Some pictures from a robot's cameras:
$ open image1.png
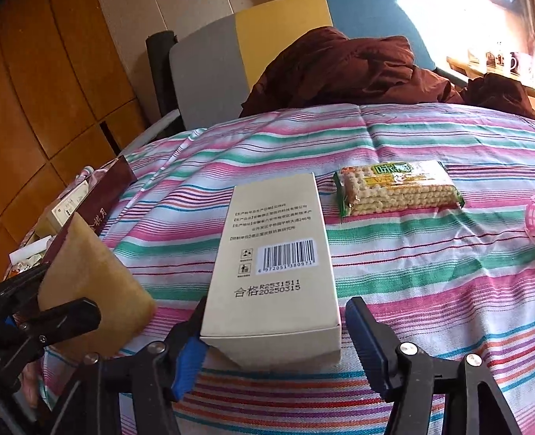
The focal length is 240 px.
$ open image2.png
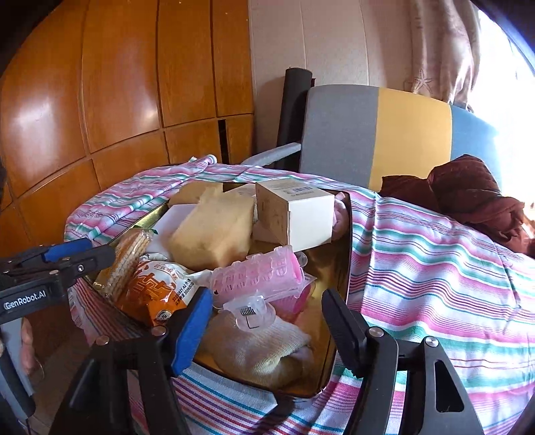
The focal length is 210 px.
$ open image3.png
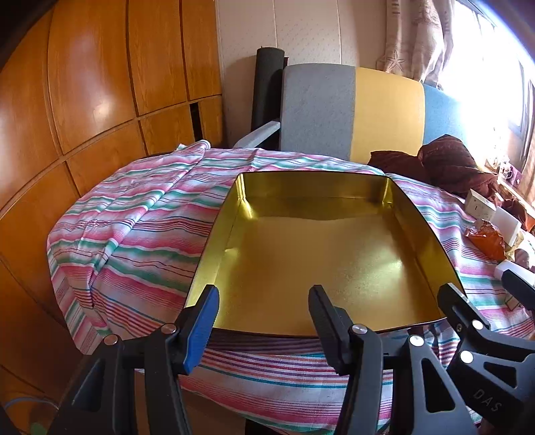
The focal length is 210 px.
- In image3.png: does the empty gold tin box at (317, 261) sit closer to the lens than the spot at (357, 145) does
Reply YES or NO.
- YES
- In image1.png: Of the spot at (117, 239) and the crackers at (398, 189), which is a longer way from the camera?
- My answer is the spot at (117, 239).
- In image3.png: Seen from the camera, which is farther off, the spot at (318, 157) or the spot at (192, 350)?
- The spot at (318, 157) sits farther back.
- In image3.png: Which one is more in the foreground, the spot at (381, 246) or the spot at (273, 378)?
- The spot at (273, 378) is nearer the lens.
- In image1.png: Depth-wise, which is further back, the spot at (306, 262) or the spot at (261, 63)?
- Probably the spot at (261, 63).
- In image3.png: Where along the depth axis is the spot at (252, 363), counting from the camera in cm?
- The camera is 16.1 cm from the spot at (252, 363).
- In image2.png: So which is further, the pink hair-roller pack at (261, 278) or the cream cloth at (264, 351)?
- That's the pink hair-roller pack.
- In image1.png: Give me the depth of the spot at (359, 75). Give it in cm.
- 29.9 cm from the camera.
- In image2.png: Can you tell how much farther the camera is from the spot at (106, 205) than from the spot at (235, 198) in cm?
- About 24.9 cm.
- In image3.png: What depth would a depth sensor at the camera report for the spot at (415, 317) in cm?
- I'd say 17.0 cm.
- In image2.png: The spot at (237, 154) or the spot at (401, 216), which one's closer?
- The spot at (401, 216) is closer.
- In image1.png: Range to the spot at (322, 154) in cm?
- About 25.8 cm.
